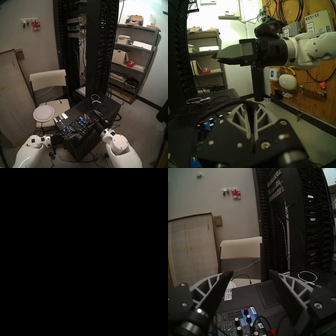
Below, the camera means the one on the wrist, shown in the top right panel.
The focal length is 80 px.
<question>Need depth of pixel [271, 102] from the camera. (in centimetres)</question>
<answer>176.5cm</answer>
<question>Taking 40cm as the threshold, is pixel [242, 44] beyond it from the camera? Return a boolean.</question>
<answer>false</answer>
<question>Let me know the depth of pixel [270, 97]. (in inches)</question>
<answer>70.2in</answer>
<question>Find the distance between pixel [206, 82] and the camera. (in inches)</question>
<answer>64.8in</answer>
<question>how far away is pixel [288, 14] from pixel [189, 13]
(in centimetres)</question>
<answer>188.2cm</answer>
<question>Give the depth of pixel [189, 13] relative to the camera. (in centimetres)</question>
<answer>125.7cm</answer>
